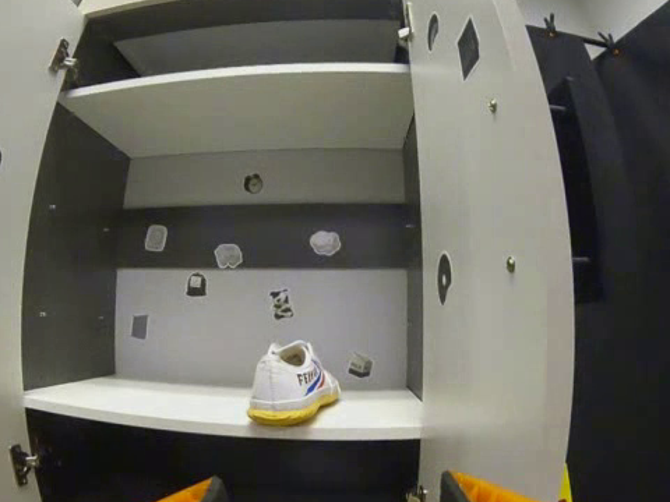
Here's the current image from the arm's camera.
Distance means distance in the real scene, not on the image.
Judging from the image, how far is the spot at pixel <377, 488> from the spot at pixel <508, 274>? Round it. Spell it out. Fifty-six centimetres.
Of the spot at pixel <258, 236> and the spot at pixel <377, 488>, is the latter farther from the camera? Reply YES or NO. NO.
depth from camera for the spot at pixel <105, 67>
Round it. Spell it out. Sixty-one centimetres.
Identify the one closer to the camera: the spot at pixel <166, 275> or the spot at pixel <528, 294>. The spot at pixel <528, 294>.
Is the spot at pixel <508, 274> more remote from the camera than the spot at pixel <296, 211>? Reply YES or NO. NO.
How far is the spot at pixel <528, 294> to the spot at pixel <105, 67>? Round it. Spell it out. Seventy-three centimetres.
